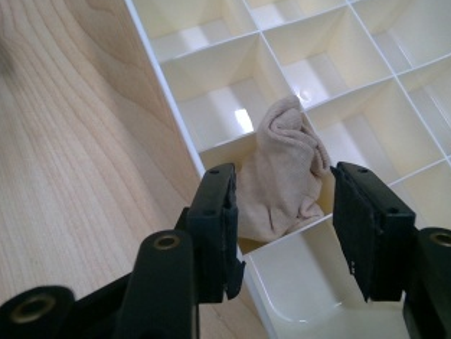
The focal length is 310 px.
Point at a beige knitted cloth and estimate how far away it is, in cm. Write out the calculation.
Position in the image: (283, 169)
Edge pixels: (272, 240), (294, 96)
Size in the image = √((294 - 272)² + (240 - 96)²) = 146 px
Physical size ≈ 7.5 cm
Distance = focal length × physical size / size in the image = 310 × 7.5 / 146 = 15.9 cm
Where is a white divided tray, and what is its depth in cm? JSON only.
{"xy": [424, 75], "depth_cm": 21.5}
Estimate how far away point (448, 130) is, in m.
0.234
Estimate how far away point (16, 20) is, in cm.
22.7
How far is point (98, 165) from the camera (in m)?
0.203
